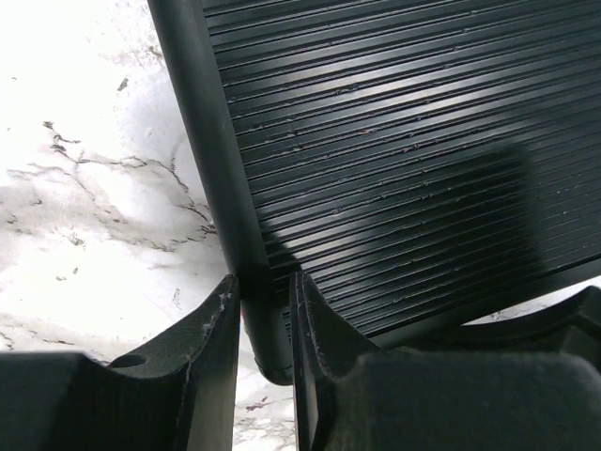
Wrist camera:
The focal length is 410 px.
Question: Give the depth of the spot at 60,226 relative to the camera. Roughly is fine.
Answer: 181 millimeters

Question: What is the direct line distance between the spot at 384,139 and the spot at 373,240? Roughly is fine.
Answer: 38 millimeters

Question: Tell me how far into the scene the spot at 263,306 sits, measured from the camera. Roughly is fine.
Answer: 151 millimeters

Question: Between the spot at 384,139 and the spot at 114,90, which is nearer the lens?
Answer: The spot at 384,139

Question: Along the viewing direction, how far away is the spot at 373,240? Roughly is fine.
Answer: 157 millimeters

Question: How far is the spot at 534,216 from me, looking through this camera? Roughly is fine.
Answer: 177 millimeters

